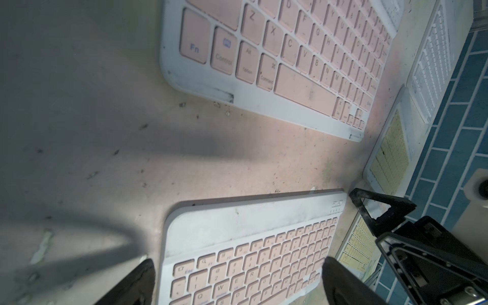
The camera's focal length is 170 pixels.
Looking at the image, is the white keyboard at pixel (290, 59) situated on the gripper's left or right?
From what I can see, right.
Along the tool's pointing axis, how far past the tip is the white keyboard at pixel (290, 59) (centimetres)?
The white keyboard at pixel (290, 59) is 7.6 cm ahead.
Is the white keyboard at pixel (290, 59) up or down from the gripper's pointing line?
To aim directly at the white keyboard at pixel (290, 59), the end effector must shift, in its own frame, up.
